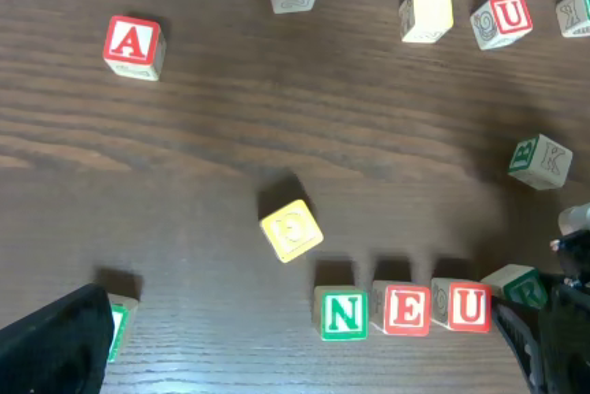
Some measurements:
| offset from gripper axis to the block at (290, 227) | 2.0 cm left / 9.2 cm down |
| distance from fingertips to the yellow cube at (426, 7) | 27.7 cm |
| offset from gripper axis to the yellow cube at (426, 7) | 7.5 cm right / 2.6 cm up |
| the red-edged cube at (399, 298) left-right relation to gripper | right |
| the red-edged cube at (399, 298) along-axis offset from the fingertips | 14.4 cm |
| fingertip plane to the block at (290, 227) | 15.9 cm |
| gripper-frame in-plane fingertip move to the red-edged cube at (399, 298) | 5.0 cm right / 13.7 cm down |
